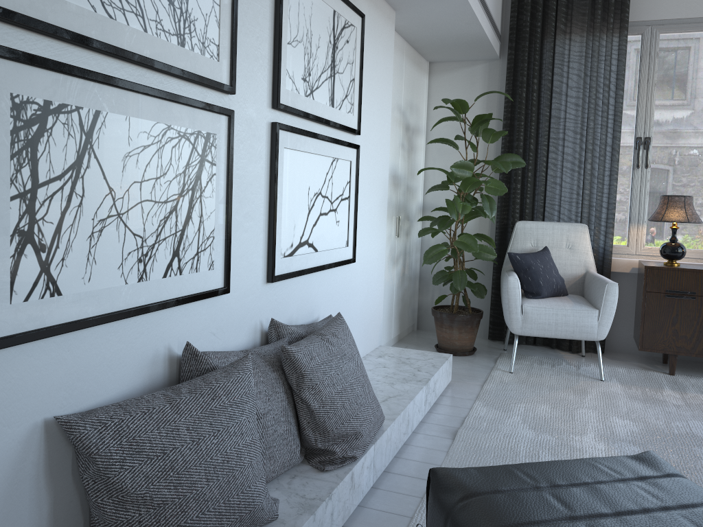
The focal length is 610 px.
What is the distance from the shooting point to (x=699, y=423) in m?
2.63

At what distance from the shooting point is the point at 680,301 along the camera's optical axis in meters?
3.33

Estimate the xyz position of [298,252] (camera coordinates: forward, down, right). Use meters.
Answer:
(2.17, 0.05, -0.19)

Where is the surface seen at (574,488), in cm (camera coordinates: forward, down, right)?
(119, 49, 43)

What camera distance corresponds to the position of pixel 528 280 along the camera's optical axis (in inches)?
136

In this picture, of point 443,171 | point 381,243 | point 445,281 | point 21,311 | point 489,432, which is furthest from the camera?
point 445,281

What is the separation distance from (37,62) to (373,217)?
6.65 feet

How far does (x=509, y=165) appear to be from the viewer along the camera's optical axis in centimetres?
319

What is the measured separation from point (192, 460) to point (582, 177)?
3199mm

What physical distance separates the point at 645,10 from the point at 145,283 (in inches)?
142

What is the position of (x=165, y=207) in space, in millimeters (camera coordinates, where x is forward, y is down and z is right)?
(1464, -76, -447)

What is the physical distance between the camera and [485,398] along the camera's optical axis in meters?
2.87

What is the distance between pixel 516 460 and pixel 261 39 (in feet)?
5.54

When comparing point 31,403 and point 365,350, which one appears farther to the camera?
point 365,350

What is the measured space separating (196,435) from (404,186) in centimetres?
273

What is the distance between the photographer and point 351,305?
2.76m

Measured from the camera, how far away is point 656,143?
12.4 feet

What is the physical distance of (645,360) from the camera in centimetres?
372

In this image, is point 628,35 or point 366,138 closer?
point 366,138

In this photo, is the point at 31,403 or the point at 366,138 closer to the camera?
the point at 31,403

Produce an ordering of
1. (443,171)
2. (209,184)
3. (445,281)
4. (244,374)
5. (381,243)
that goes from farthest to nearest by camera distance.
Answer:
(445,281)
(443,171)
(381,243)
(209,184)
(244,374)

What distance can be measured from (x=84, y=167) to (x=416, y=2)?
2194 mm

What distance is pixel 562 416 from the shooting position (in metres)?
2.67
